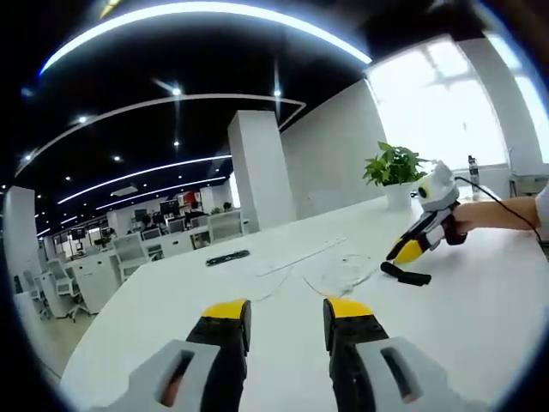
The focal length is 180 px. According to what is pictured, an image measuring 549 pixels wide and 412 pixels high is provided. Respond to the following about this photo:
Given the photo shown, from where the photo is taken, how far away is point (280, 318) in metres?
0.224

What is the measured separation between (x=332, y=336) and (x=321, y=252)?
0.401 meters

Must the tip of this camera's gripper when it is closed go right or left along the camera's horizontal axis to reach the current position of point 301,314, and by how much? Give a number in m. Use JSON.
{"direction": "right", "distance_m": 0.028}

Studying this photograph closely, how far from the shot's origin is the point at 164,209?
382.3 cm

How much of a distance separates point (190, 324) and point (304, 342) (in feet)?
0.598

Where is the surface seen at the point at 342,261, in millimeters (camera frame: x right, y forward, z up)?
(131, 376, -102)

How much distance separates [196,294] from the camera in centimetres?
33.3

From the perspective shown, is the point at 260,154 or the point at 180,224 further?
the point at 180,224

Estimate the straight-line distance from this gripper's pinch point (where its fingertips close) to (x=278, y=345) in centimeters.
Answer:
10.5

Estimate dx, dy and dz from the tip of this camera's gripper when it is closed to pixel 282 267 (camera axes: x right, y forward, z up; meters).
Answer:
(0.002, 0.299, -0.074)

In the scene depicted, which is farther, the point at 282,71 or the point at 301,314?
the point at 282,71

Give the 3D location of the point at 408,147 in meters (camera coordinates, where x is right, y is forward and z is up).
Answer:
(1.649, 1.836, 0.892)

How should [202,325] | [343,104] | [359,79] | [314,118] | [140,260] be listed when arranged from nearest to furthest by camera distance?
1. [202,325]
2. [140,260]
3. [359,79]
4. [343,104]
5. [314,118]

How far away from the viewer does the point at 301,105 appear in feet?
9.591

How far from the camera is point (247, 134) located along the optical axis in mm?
2669

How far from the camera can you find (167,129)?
2.743 meters

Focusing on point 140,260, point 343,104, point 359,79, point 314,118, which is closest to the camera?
point 140,260

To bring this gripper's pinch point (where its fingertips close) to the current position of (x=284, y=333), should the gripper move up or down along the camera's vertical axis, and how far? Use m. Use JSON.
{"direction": "down", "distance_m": 0.094}

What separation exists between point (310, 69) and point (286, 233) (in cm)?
256.0

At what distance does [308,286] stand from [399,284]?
15.8 cm

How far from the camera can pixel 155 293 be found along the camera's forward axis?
1.133 feet

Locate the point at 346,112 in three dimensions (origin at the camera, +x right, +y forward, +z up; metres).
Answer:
(1.004, 2.426, 1.642)

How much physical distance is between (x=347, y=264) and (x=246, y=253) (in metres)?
0.356

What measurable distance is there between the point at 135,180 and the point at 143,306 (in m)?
5.729

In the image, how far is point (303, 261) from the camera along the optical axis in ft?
1.423

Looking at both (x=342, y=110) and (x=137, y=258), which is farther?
(x=342, y=110)

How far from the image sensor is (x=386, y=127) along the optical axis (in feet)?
6.597
